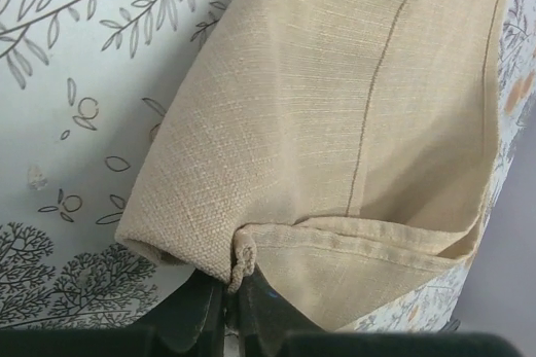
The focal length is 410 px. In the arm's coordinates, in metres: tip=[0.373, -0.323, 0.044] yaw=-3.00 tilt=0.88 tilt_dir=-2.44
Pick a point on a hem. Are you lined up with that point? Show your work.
Hem: at (236, 274)
Going straight down, the gripper lands at: (196, 240)
Gap right in the picture ≈ -0.013 m, ignoring height (the point only appears right of the landing spot because of the viewpoint)
Gap up in the picture ≈ 0.008 m, ignoring height (the point only appears below the landing spot because of the viewpoint)
Picture right, in the arm's axes = (cos(yaw), sin(yaw)) = (cos(-3.00), sin(-3.00)) = (-0.990, -0.141)
Picture up, in the arm's axes = (-sin(yaw), cos(yaw)) = (0.141, -0.990)
Move = gap right × picture right + gap up × picture up = -0.013 × (-0.990, -0.141) + 0.008 × (0.141, -0.990) = (0.014, -0.006) m
Goal = tip + move = (0.373, -0.323) + (0.014, -0.006) = (0.387, -0.329) m
Length of the move = √(0.014² + (-0.006)²) = 0.015 m
Lined up (within 0.02 m)? 0.015 < 0.02, so yes
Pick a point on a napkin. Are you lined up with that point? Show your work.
Napkin: at (325, 114)
Going straight down, the gripper lands at: (196, 240)
Gap right in the picture ≈ 0.074 m
Gap up in the picture ≈ 0.040 m
Picture right, in the arm's axes = (cos(yaw), sin(yaw)) = (cos(-3.00), sin(-3.00)) = (-0.990, -0.141)
Picture up, in the arm's axes = (-sin(yaw), cos(yaw)) = (0.141, -0.990)
Move = gap right × picture right + gap up × picture up = 0.074 × (-0.990, -0.141) + 0.040 × (0.141, -0.990) = (-0.068, -0.050) m
Goal = tip + move = (0.373, -0.323) + (-0.068, -0.050) = (0.305, -0.373) m
Length of the move = √((-0.068)² + (-0.050)²) = 0.084 m
Lined up (within 0.02 m)? 0.084 ≥ 0.02, so no
